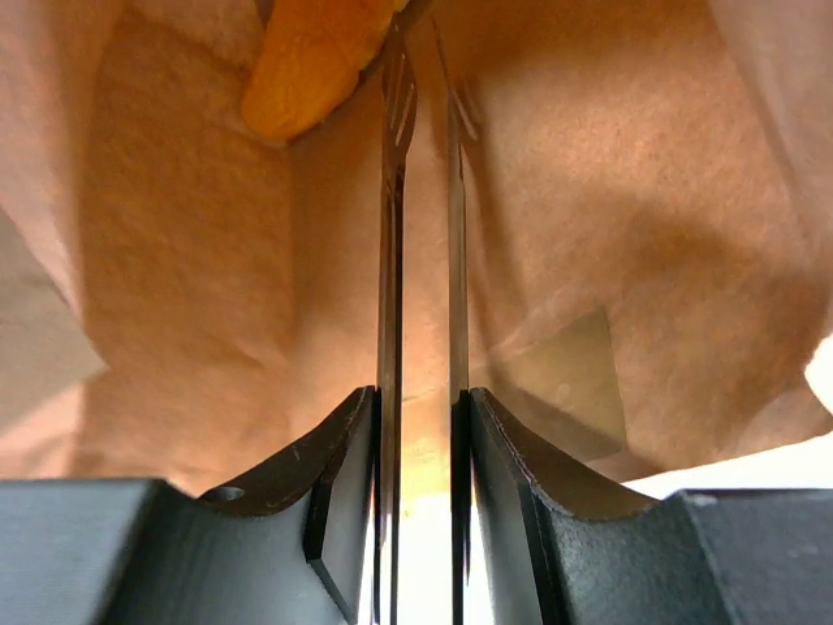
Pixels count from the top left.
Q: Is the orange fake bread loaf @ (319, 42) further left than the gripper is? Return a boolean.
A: true
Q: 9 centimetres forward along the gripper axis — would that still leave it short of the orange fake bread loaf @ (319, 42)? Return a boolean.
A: true
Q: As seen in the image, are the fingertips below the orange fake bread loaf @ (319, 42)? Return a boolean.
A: true
